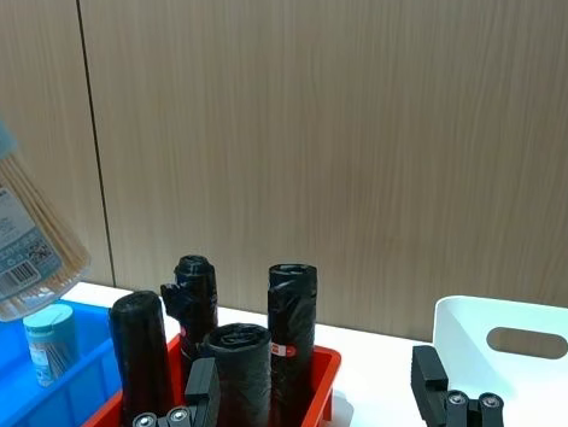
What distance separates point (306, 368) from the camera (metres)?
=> 0.448 m
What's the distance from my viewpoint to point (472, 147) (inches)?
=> 20.8 in
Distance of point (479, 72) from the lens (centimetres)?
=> 50.3 cm
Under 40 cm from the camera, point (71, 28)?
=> Nope
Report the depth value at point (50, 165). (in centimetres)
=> 74.3 cm
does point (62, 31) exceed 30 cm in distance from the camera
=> Yep
